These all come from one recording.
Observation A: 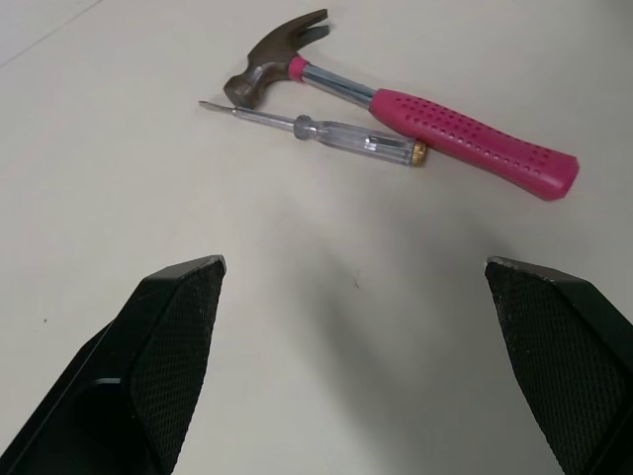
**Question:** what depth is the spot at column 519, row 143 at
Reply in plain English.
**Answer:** The camera sees the spot at column 519, row 143 at a depth of 17.7 cm.

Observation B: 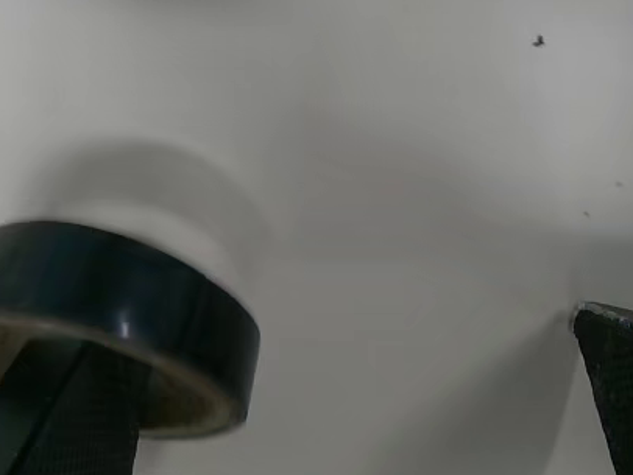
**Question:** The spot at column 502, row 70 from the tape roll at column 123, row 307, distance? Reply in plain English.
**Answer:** The distance separating the spot at column 502, row 70 and the tape roll at column 123, row 307 is roughly 6.7 cm.

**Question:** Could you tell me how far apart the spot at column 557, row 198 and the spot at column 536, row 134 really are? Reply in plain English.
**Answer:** The real-world distance between the spot at column 557, row 198 and the spot at column 536, row 134 is approximately 1.1 cm.

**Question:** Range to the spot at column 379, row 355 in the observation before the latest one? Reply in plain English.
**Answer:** The photo places the spot at column 379, row 355 in the observation before the latest one at a depth of 16.5 cm.

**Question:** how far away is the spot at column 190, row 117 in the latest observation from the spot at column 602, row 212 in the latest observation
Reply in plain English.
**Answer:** The distance of the spot at column 602, row 212 in the latest observation from the spot at column 190, row 117 in the latest observation is about 6.7 cm.

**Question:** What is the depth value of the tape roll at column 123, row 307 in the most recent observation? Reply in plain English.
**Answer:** The photo places the tape roll at column 123, row 307 in the most recent observation at a depth of 7.0 cm.

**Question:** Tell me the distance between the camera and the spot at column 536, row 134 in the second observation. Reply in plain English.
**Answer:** The spot at column 536, row 134 in the second observation has a depth from the camera of 9.8 cm.

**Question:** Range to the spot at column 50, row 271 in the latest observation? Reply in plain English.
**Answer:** The spot at column 50, row 271 in the latest observation sits 7.0 cm from the camera.

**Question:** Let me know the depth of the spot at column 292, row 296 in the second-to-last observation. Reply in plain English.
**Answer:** The spot at column 292, row 296 in the second-to-last observation sits 18.0 cm from the camera.

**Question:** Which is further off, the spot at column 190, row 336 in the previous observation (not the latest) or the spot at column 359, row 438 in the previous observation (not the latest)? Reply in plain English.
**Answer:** Depth comparison of the spot at column 190, row 336 in the previous observation (not the latest) and the spot at column 359, row 438 in the previous observation (not the latest): the farther is the spot at column 359, row 438 in the previous observation (not the latest).

